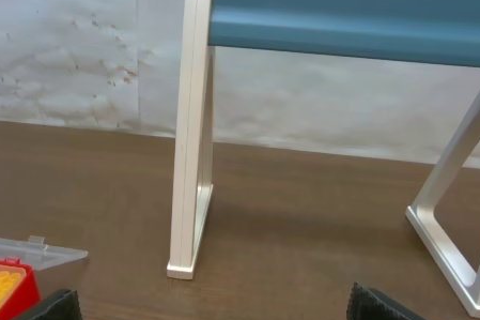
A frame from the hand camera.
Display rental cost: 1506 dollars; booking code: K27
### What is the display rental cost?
1506 dollars

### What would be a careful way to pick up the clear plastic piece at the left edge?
Grip it gently by its edges so the thin plastic doesn't crack or bend.

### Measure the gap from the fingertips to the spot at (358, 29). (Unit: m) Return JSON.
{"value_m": 0.259}

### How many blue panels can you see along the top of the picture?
Just one

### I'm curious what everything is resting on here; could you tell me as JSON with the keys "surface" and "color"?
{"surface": "flat tabletop or floor-like surface", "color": "brown"}

